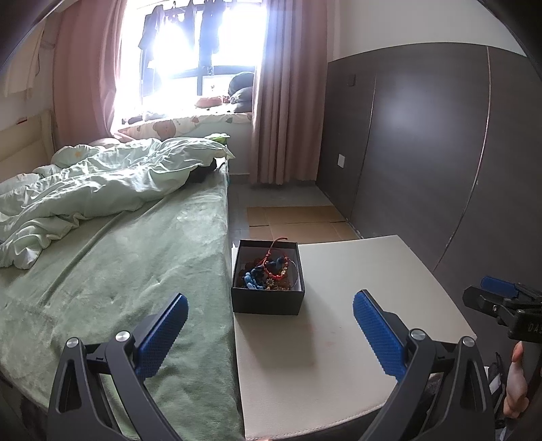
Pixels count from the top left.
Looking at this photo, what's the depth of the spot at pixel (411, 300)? Depth: 32.6 cm.
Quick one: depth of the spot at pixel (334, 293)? Approximately 35.1 cm.
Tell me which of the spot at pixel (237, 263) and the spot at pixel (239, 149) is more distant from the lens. The spot at pixel (239, 149) sits farther back.
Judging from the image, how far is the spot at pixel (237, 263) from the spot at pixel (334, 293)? They're about 17.9 cm apart.
